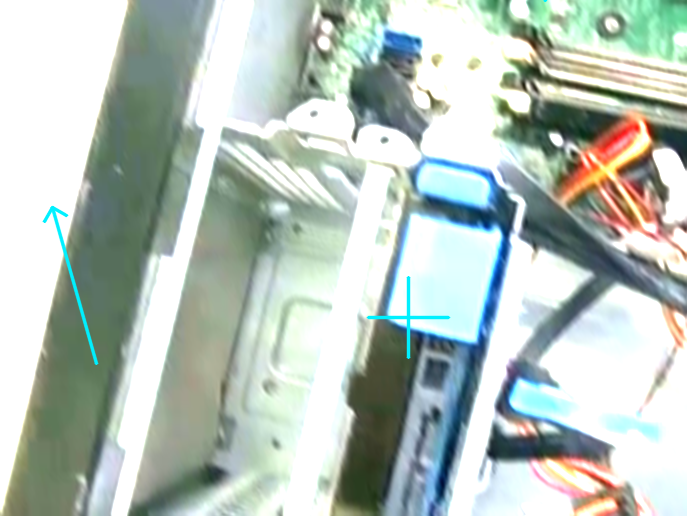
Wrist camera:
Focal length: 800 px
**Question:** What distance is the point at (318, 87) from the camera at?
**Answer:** 13.3 inches

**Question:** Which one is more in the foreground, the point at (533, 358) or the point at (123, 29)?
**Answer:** the point at (123, 29)

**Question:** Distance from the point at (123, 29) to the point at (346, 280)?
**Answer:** 3.0 inches

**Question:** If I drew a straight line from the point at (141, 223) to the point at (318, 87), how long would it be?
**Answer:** 6.8 inches

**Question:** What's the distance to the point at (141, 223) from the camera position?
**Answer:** 7.1 inches

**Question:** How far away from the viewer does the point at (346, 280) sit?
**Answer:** 7.6 inches

